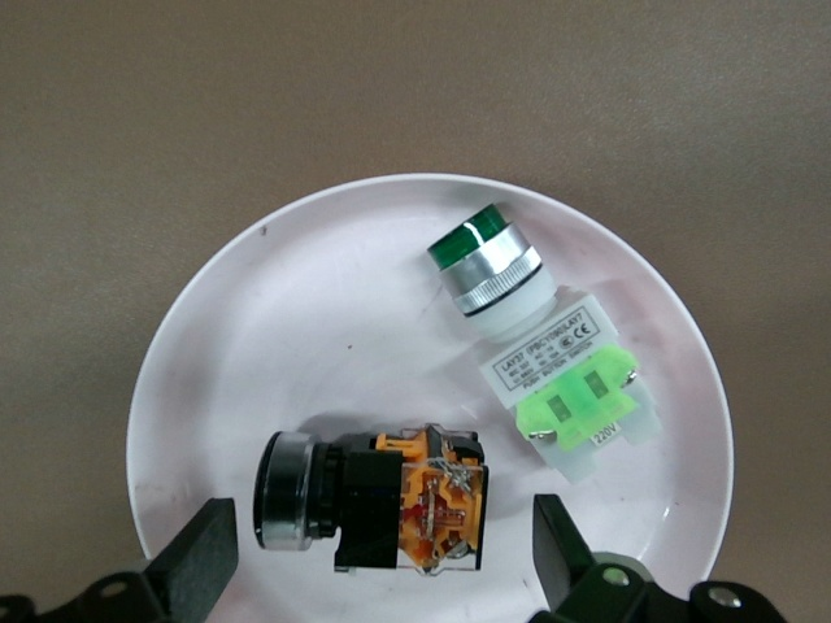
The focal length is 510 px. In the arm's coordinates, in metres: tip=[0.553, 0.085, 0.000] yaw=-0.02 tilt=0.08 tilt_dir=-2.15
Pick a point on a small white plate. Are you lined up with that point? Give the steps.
Small white plate: pixel (325, 300)
Going straight down, the gripper lands at: (388, 507)
Error right in the picture ≈ -0.019 m
Error up in the picture ≈ 0.068 m
Picture right, in the arm's axes = (cos(yaw), sin(yaw)) = (cos(-0.02), sin(-0.02)) = (1.000, -0.020)
Picture up, in the arm's axes = (-sin(yaw), cos(yaw)) = (0.020, 1.000)
Move = error right × picture right + error up × picture up = -0.019 × (1.000, -0.020) + 0.068 × (0.020, 1.000) = (-0.018, 0.068) m
Target = tip + move = (0.553, 0.085) + (-0.018, 0.068) = (0.535, 0.153) m
Distance to move = √((-0.018)² + 0.068²) = 0.070 m
Lined up (within 0.02 m)? 0.070 ≥ 0.02, so no
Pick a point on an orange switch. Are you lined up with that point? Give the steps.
Orange switch: pixel (390, 500)
Going straight down, the gripper lands at: (388, 507)
Error right in the picture ≈ 0.003 m
Error up in the picture ≈ 0.013 m
Picture right, in the arm's axes = (cos(yaw), sin(yaw)) = (cos(-0.02), sin(-0.02)) = (1.000, -0.020)
Picture up, in the arm's axes = (-sin(yaw), cos(yaw)) = (0.020, 1.000)
Move = error right × picture right + error up × picture up = 0.003 × (1.000, -0.020) + 0.013 × (0.020, 1.000) = (0.003, 0.013) m
Target = tip + move = (0.553, 0.085) + (0.003, 0.013) = (0.556, 0.098) m
Distance to move = √(0.003² + 0.013²) = 0.013 m
Lined up (within 0.02 m)? 0.013 < 0.02, so yes
